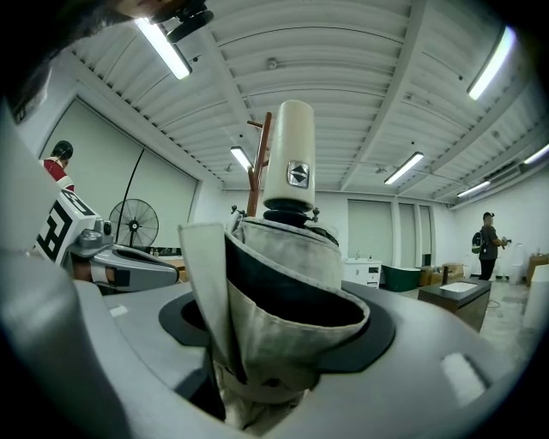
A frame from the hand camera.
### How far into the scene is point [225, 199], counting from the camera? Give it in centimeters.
about 416.5 cm

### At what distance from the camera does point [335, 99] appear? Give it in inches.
about 48.2 in

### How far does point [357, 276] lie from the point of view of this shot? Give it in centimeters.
about 254.3 cm

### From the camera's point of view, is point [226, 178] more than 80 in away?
yes

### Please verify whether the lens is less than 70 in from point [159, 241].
no

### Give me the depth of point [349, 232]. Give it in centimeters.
about 322.3 cm

